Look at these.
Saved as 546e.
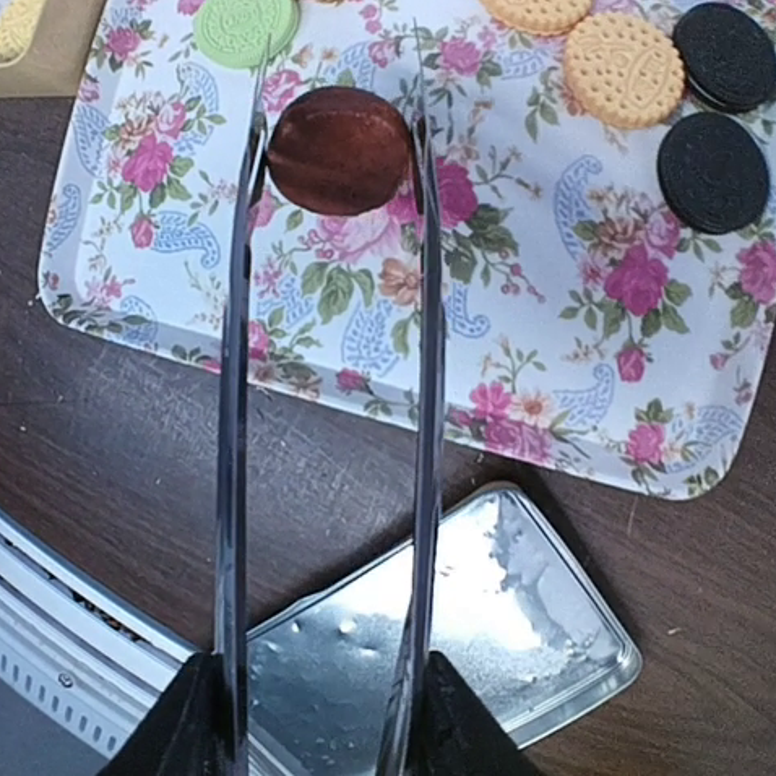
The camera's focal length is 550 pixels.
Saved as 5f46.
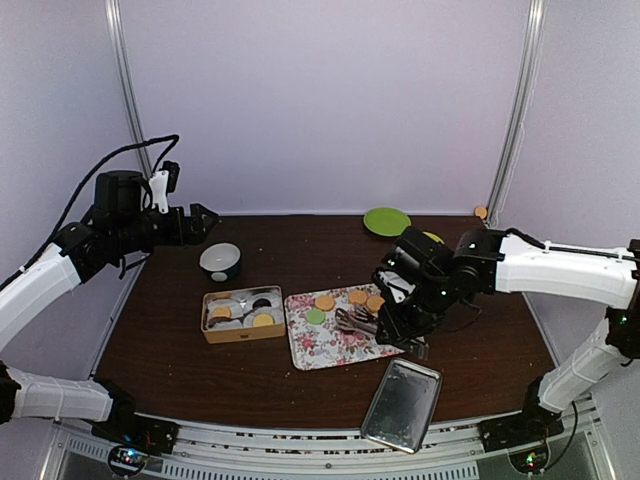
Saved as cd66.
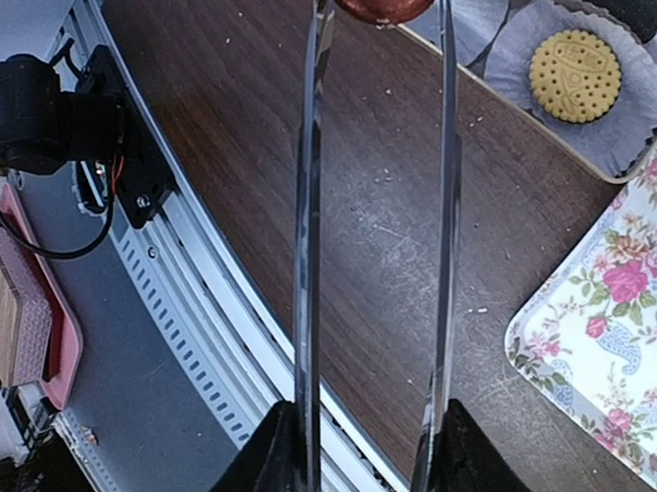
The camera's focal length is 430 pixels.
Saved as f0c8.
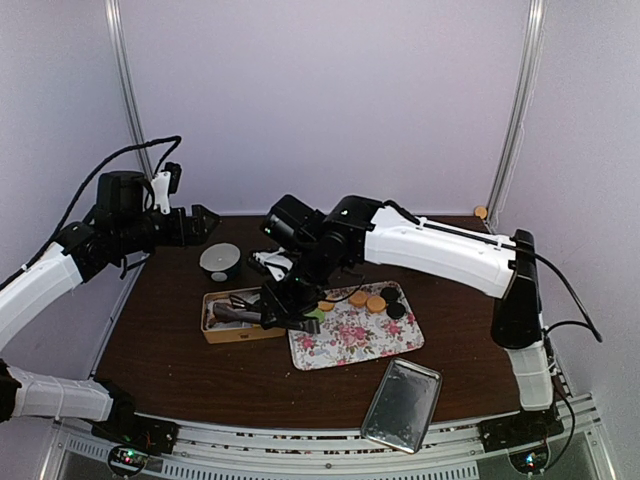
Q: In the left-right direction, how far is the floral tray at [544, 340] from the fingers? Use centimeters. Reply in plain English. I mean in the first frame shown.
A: Roughly 8.3 centimetres right for the floral tray at [544, 340].
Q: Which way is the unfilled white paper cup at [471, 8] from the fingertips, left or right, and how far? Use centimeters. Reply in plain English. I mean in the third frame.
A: I'd say 6.0 centimetres right.
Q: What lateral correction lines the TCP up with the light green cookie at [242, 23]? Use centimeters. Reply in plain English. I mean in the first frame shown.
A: Estimate: 2.9 centimetres left.
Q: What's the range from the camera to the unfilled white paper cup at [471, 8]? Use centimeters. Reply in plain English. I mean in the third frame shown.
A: Close to 22.2 centimetres.
